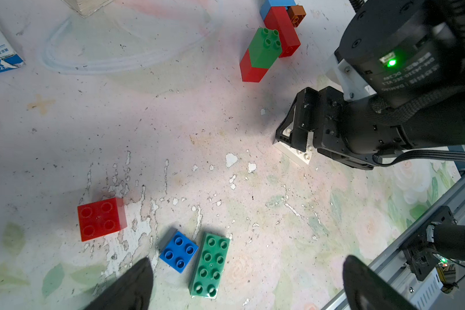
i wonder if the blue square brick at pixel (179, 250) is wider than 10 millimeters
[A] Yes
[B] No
[A] Yes
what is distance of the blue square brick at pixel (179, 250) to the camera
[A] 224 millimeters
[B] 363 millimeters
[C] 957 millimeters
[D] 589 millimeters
[A] 224 millimeters
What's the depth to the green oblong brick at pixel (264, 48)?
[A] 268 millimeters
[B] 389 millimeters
[A] 268 millimeters
